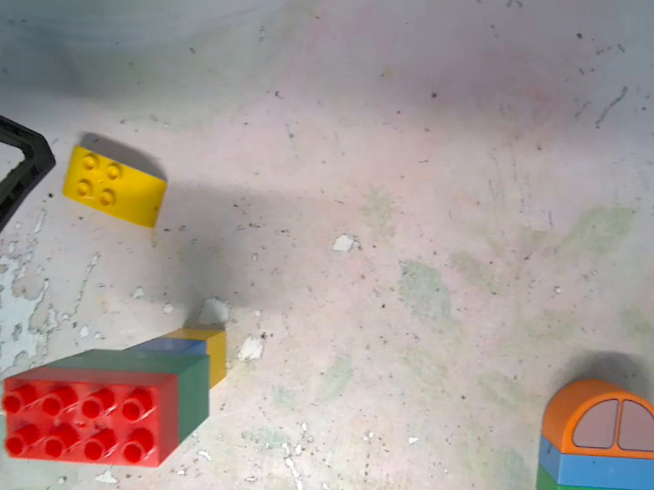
Could a parallel gripper set to 20 millimeters close around the yellow brick at (105, 186)?
Answer: No
